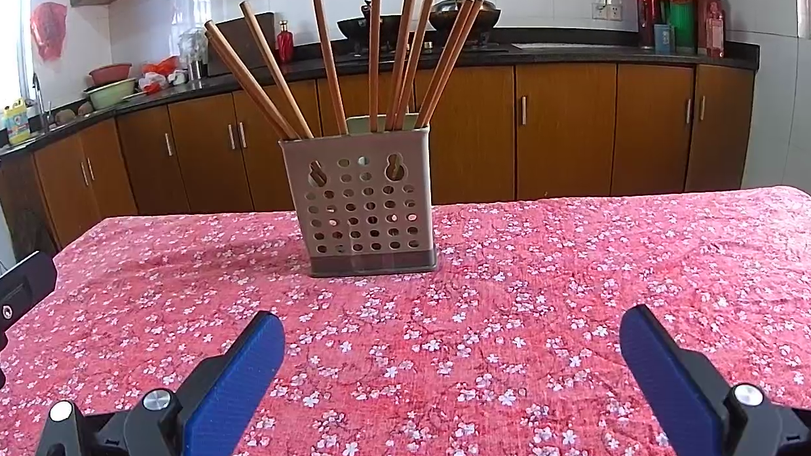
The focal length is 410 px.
Of the two, the red flowered cloth located at (455,445) and the slotted utensil holder located at (361,188), which one is farther back?
The slotted utensil holder

Teleop here, how wide is the slotted utensil holder located at (361,188) so I can set the jaws?
131 millimetres

